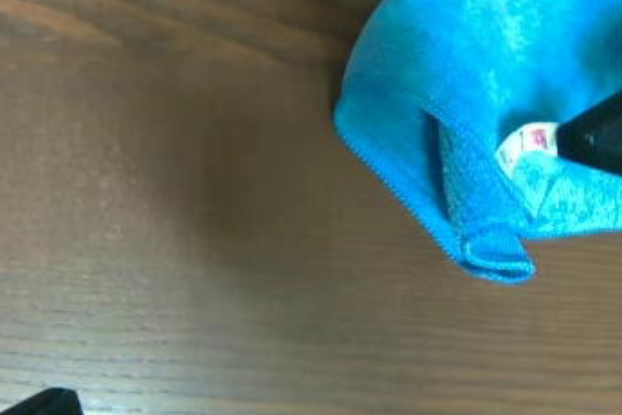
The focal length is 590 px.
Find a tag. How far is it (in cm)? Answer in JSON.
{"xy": [534, 137], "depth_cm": 26.9}
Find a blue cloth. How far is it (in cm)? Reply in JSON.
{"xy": [495, 45], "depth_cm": 28.2}
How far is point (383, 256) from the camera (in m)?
0.285
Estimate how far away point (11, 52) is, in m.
0.251
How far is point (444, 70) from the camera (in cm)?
26.7
